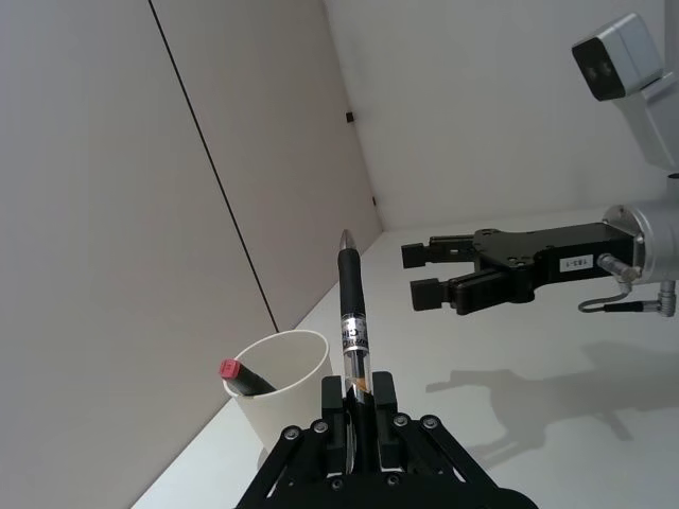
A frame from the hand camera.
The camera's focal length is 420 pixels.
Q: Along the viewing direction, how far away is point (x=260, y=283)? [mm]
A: 587 millimetres.
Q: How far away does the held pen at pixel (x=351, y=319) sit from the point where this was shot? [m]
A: It's roughly 0.182 metres from the lens.
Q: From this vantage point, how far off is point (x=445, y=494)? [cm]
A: I'd say 10.9 centimetres.
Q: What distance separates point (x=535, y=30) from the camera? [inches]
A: Depth: 26.8 inches.
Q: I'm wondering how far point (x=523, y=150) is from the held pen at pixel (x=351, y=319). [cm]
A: Close to 69.4 centimetres.
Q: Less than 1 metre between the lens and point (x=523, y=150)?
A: yep
